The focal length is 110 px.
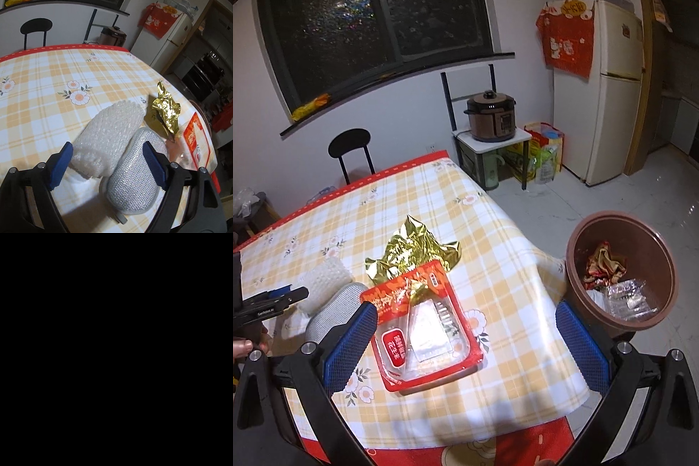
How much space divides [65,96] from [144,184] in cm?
20.8

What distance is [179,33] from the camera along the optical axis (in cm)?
97.9

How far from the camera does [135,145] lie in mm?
175

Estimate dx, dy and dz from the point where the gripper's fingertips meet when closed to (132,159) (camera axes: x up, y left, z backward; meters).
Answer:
(-0.033, -0.035, -0.029)

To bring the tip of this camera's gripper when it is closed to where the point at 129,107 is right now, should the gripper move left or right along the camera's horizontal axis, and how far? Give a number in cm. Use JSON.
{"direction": "right", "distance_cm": 3.0}

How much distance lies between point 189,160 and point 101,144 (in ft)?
0.668

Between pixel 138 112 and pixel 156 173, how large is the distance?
0.108 m

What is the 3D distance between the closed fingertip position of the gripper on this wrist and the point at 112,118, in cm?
3.1

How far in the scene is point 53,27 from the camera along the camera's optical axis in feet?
2.221

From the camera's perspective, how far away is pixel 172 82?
2.482m

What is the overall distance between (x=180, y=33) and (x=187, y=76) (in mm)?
2014

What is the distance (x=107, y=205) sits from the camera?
0.402 ft

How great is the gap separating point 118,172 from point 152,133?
3.94 inches

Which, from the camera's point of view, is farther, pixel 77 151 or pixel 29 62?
pixel 29 62

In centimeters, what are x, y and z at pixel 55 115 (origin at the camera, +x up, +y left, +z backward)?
(0.1, 10.3, -16.7)

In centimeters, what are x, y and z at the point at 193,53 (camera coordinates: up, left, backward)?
(195.7, -249.7, -240.0)

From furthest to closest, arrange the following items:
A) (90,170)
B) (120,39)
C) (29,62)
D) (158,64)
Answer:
(158,64)
(120,39)
(29,62)
(90,170)

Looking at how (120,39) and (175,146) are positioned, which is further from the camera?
(120,39)

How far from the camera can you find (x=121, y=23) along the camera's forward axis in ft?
3.672

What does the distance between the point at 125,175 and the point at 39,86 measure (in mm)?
229

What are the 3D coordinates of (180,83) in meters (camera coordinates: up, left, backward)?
(0.942, -1.898, -2.775)

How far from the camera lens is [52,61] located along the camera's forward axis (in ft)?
0.763

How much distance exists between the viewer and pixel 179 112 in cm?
30.0

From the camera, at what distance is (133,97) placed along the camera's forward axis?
270mm

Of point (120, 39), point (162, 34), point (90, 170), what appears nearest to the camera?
point (90, 170)

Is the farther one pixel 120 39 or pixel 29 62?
pixel 120 39

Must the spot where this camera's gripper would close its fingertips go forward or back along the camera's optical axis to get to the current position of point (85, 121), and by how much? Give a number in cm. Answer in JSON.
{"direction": "forward", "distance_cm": 5.5}
